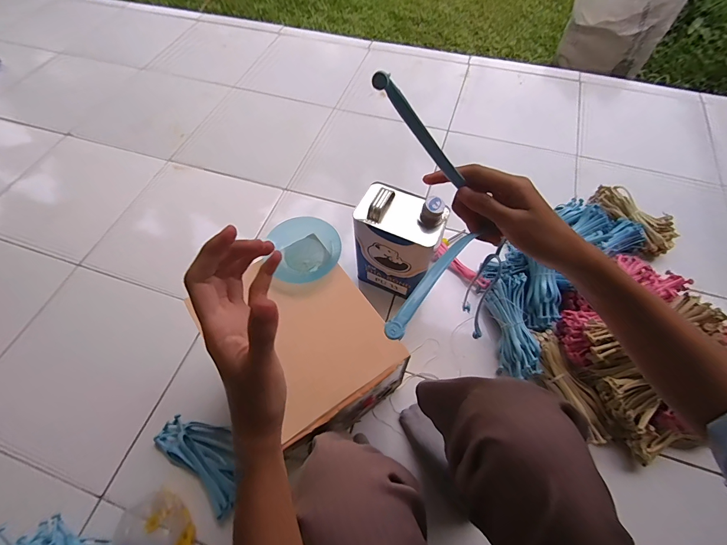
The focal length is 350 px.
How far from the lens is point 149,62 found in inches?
51.59

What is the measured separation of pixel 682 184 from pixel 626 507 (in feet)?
2.767

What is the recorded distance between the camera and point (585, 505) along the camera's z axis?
30.1 centimetres

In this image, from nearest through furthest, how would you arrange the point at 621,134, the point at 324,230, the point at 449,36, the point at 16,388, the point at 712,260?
the point at 324,230 < the point at 16,388 < the point at 712,260 < the point at 621,134 < the point at 449,36

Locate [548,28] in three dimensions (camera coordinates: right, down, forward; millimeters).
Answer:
(963, -1274, 1797)

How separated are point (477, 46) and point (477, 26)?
0.141 metres

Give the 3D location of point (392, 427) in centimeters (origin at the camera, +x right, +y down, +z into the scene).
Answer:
(5.7, 30.4, 67.7)

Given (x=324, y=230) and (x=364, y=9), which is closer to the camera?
(x=324, y=230)

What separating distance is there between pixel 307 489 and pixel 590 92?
146.0cm

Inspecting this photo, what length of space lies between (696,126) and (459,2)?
4.546 ft

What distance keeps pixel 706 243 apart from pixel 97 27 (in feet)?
7.542

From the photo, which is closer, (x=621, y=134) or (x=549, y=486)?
(x=549, y=486)

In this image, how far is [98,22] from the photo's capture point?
1.375 m

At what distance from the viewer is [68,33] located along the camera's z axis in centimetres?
135.9

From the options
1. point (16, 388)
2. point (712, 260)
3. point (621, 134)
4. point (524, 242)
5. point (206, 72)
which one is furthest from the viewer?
point (206, 72)

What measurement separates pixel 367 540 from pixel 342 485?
4.3 centimetres

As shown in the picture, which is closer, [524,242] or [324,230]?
[524,242]

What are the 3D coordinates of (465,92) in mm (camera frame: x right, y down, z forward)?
(364, -644, 1233)

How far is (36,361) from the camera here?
0.751 meters

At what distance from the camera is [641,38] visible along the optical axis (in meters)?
1.250

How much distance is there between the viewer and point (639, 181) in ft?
3.317

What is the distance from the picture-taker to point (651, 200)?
102.4 centimetres

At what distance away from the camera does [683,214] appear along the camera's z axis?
1.011 meters
